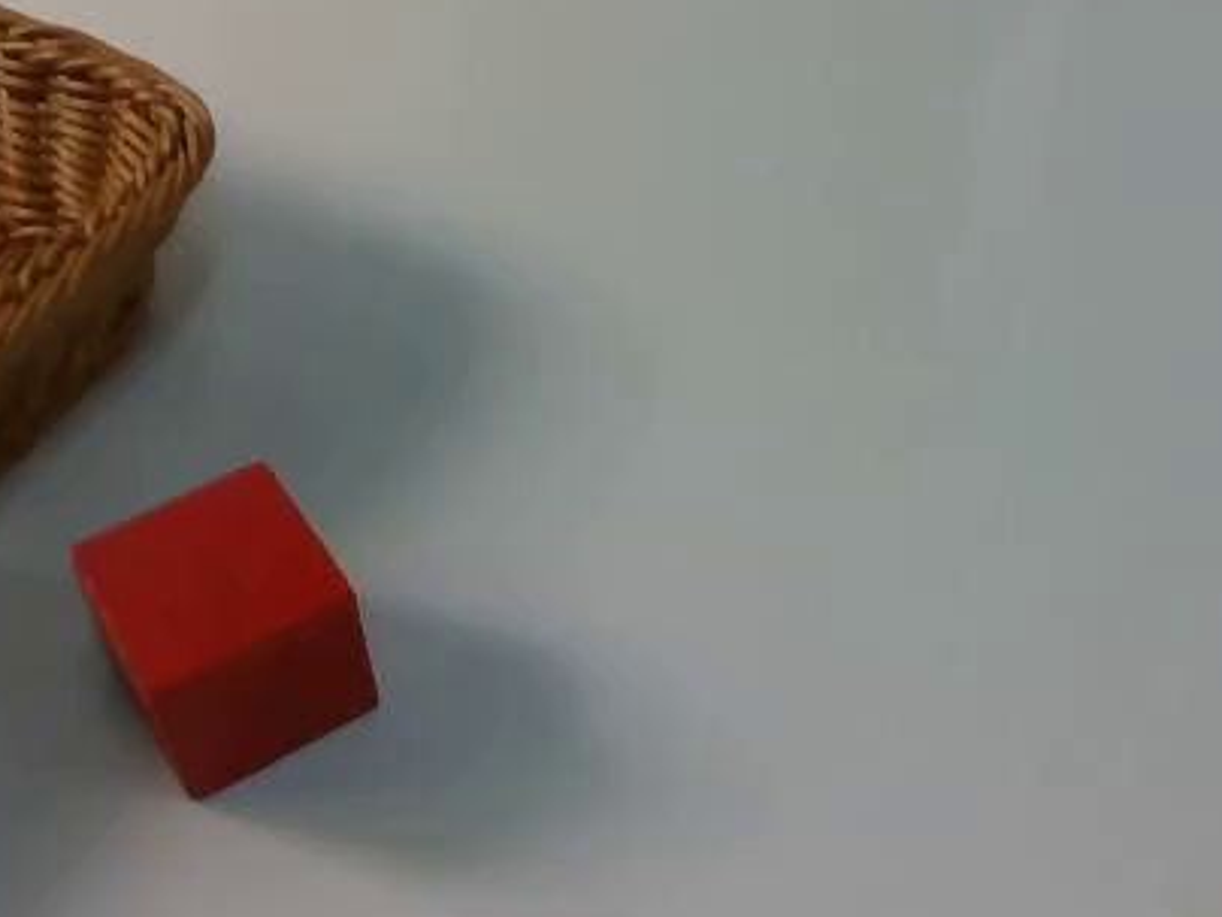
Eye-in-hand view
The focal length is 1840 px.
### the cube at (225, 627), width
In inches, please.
2.1 in

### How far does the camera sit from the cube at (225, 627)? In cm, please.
Maybe 41.1 cm.

